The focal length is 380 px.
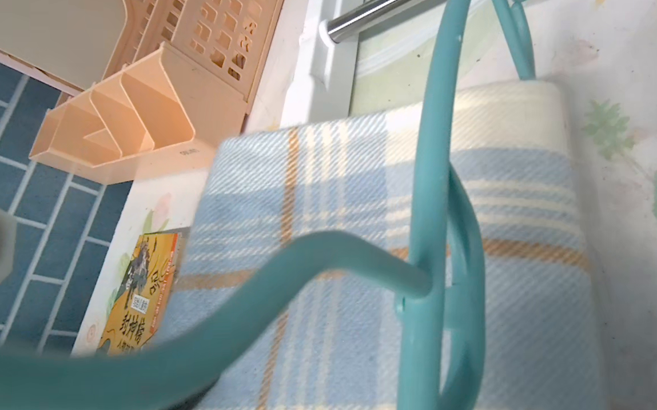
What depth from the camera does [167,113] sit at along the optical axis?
45.3 cm

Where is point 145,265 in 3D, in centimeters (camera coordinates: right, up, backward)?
(-18.9, -6.1, -45.6)

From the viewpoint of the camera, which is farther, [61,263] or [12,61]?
[61,263]

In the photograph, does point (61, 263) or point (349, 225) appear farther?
point (61, 263)

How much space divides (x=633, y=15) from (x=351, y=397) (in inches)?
9.74

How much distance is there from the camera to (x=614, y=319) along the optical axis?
155 millimetres

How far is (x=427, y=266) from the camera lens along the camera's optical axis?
80mm

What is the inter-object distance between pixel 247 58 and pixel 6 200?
36.7 cm

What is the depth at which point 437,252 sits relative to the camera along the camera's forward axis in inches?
3.20

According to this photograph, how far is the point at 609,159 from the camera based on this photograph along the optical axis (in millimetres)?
180

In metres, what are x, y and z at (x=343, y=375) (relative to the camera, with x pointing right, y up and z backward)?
(0.008, -0.073, -0.175)

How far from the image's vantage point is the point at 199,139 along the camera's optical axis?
1.306 feet

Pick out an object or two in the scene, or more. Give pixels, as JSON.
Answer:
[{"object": "hanger", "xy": [411, 339]}]

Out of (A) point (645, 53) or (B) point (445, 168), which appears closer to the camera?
(B) point (445, 168)

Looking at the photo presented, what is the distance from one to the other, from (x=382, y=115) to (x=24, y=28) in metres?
0.45

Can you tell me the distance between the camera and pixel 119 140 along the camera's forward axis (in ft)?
1.66

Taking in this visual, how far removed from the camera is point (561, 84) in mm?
214

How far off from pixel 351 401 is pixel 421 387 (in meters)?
0.11
